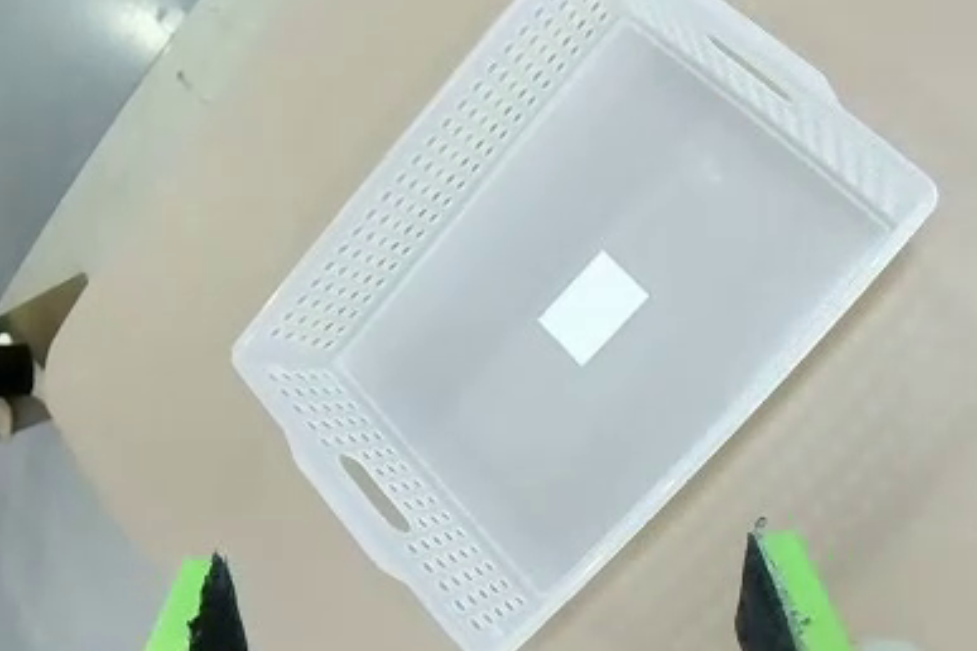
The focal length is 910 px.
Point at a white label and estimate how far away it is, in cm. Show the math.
Location: (602, 296)
Opposite edges: (559, 341), (627, 273)
Span in pixels = √((627 − 559)² + (341 − 273)²) = 96 px
True span ≈ 5.0 cm
Depth = focal length × true span ÷ span in pixels = 910 × 5.0 ÷ 96 = 47.4 cm
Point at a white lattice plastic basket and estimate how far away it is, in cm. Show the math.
Location: (634, 208)
Opposite edges: (347, 522), (778, 45)
Span in pixels = √((778 − 347)² + (522 − 45)²) = 643 px
True span ≈ 29.6 cm
Depth = focal length × true span ÷ span in pixels = 910 × 29.6 ÷ 643 = 41.9 cm
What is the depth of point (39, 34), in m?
2.026
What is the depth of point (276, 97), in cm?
56.8
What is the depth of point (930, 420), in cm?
39.0
